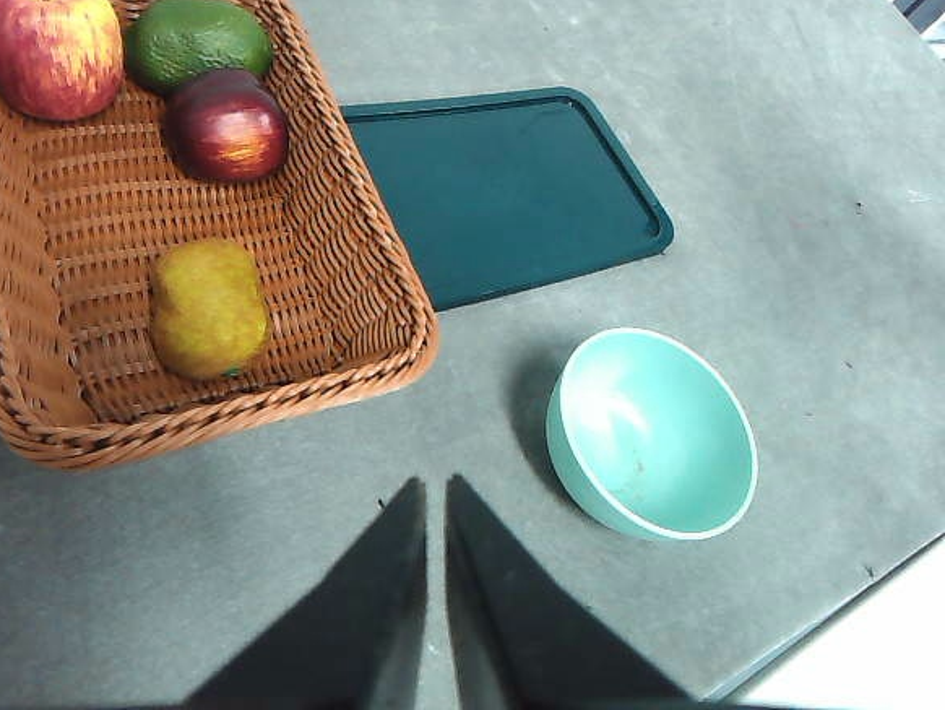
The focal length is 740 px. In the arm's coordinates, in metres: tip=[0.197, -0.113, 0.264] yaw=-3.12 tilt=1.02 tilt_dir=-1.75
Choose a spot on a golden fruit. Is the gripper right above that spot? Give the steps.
Golden fruit: pixel (210, 307)
Going straight down, the gripper lands: below the picture
Gap right in the picture: about -0.054 m
Gap up in the picture: about 0.154 m
Picture right, in the arm's axes = (cos(yaw), sin(yaw)) = (cos(-3.12), sin(-3.12)) = (-1.000, -0.022)
Picture up, in the arm's axes = (-sin(yaw), cos(yaw)) = (0.022, -1.000)
Move = gap right * picture right + gap up * picture up = -0.054 * (-1.000, -0.022) + 0.154 * (0.022, -1.000) = (0.057, -0.153) m
Goal = tip + move = (0.197, -0.113) + (0.057, -0.153) = (0.254, -0.266) m
Length of the move = sqrt(0.057^2 + (-0.153)^2) = 0.163 m
Lined up (within 0.02 m)? 0.163 >= 0.02, so no
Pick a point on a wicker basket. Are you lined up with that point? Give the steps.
Wicker basket: pixel (377, 255)
Going straight down, the gripper lands: below the picture
Gap right in the picture: about 0.021 m
Gap up in the picture: about 0.207 m
Picture right, in the arm's axes = (cos(yaw), sin(yaw)) = (cos(-3.12), sin(-3.12)) = (-1.000, -0.022)
Picture up, in the arm's axes = (-sin(yaw), cos(yaw)) = (0.022, -1.000)
Move = gap right * picture right + gap up * picture up = 0.021 * (-1.000, -0.022) + 0.207 * (0.022, -1.000) = (-0.016, -0.207) m
Goal = tip + move = (0.197, -0.113) + (-0.016, -0.207) = (0.181, -0.320) m
Length of the move = sqrt((-0.016)^2 + (-0.207)^2) = 0.208 m
Lined up (within 0.02 m)? 0.208 >= 0.02, so no
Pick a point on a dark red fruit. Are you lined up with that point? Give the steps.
Dark red fruit: pixel (231, 122)
Going straight down, the gripper lands: below the picture
Gap right in the picture: about -0.063 m
Gap up in the picture: about 0.265 m
Picture right, in the arm's axes = (cos(yaw), sin(yaw)) = (cos(-3.12), sin(-3.12)) = (-1.000, -0.022)
Picture up, in the arm's axes = (-sin(yaw), cos(yaw)) = (0.022, -1.000)
Move = gap right * picture right + gap up * picture up = -0.063 * (-1.000, -0.022) + 0.265 * (0.022, -1.000) = (0.069, -0.264) m
Goal = tip + move = (0.197, -0.113) + (0.069, -0.264) = (0.266, -0.377) m
Length of the move = sqrt(0.069^2 + (-0.264)^2) = 0.273 m
Lined up (within 0.02 m)? 0.273 >= 0.02, so no
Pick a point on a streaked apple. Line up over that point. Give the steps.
Streaked apple: pixel (46, 39)
Going straight down, the gripper lands: below the picture
Gap right in the picture: about -0.155 m
Gap up in the picture: about 0.277 m
Picture right, in the arm's axes = (cos(yaw), sin(yaw)) = (cos(-3.12), sin(-3.12)) = (-1.000, -0.022)
Picture up, in the arm's axes = (-sin(yaw), cos(yaw)) = (0.022, -1.000)
Move = gap right * picture right + gap up * picture up = -0.155 * (-1.000, -0.022) + 0.277 * (0.022, -1.000) = (0.161, -0.274) m
Goal = tip + move = (0.197, -0.113) + (0.161, -0.274) = (0.358, -0.387) m
Length of the move = sqrt(0.161^2 + (-0.274)^2) = 0.318 m
Lined up before moving (within 0.02 m)? 0.318 >= 0.02, so no
